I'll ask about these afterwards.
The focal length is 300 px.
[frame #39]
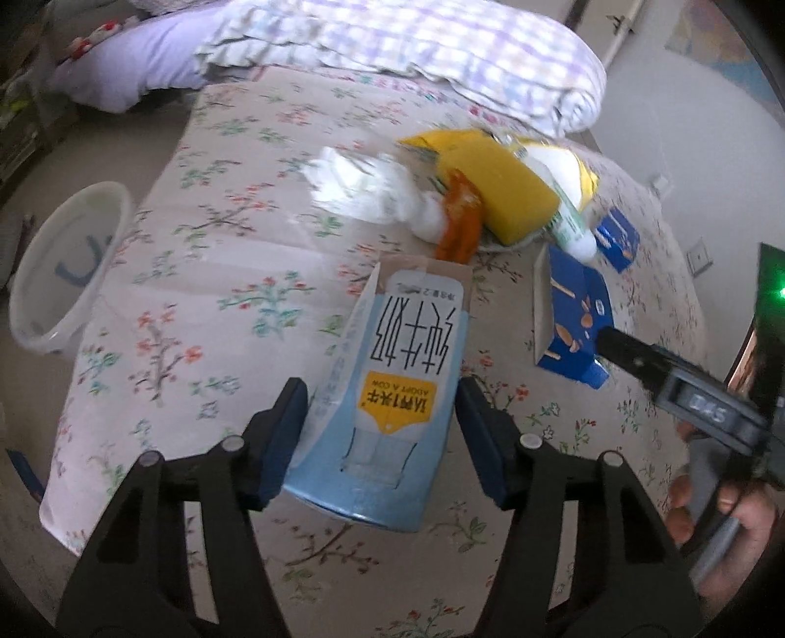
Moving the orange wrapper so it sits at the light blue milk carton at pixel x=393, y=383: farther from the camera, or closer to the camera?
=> closer
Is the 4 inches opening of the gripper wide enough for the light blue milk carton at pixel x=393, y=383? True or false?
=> True.
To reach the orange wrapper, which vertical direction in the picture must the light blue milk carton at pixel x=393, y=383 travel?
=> up
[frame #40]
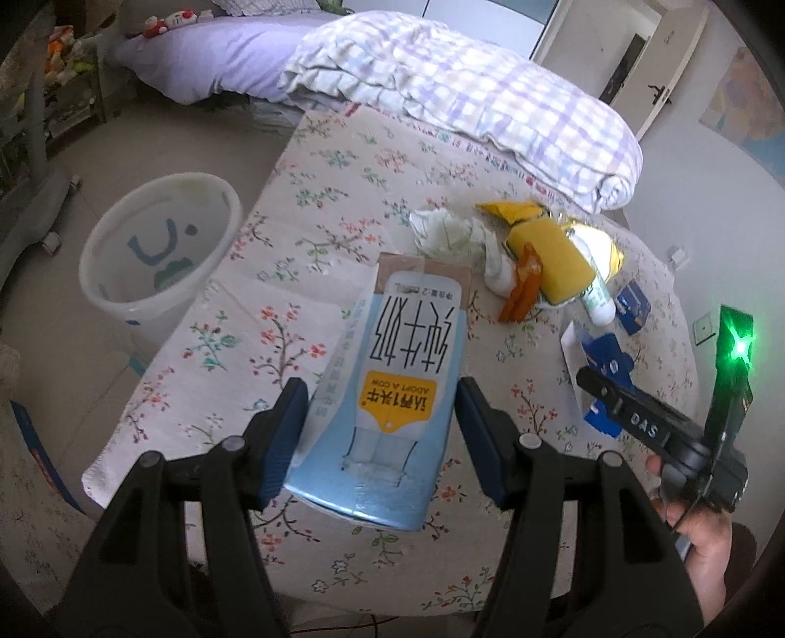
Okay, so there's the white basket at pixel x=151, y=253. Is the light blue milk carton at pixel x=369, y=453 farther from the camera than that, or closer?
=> closer
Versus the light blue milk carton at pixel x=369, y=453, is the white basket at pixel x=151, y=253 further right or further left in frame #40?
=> left
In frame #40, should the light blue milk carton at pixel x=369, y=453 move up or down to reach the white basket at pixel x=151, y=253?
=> up
